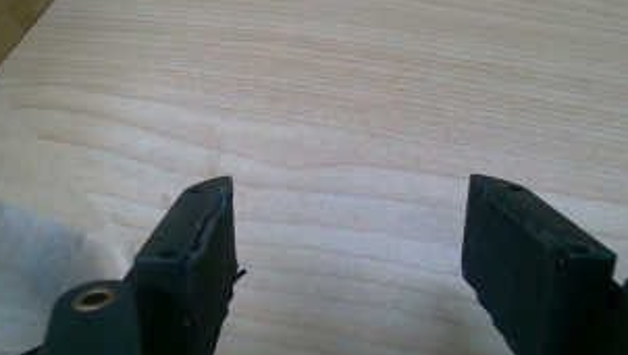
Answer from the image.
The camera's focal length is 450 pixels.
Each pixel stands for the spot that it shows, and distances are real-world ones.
1. How much is the distance from the spot at pixel (248, 23) to the spot at pixel (186, 65)?
3.1 cm
2. In this picture, how far from the camera is the spot at pixel (371, 100)?
15.7 cm
3. Give me the range from the camera to the spot at pixel (248, 23).
18.6 cm
4. distance from camera to the spot at pixel (25, 314)?
10.5 cm
